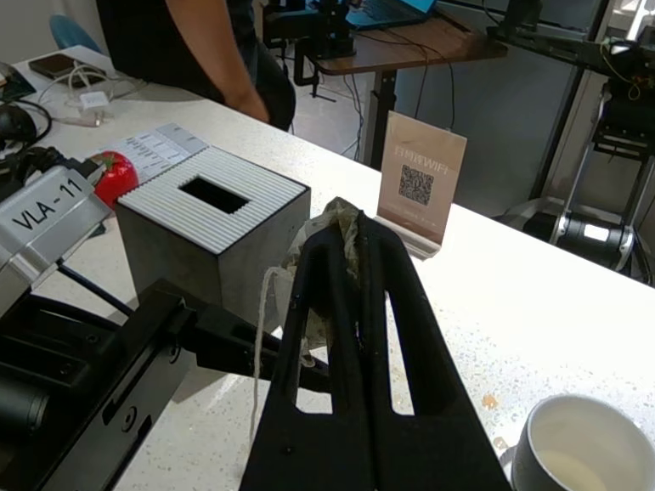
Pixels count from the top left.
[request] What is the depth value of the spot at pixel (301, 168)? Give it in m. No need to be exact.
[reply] about 0.86 m
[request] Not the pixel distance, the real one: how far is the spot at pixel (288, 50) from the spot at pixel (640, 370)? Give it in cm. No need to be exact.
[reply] about 120 cm
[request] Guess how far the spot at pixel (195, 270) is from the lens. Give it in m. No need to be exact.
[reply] about 0.49 m
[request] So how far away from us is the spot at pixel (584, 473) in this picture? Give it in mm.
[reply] about 400 mm
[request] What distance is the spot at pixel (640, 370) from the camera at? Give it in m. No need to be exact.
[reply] about 0.57 m
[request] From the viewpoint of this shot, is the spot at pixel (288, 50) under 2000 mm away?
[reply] yes
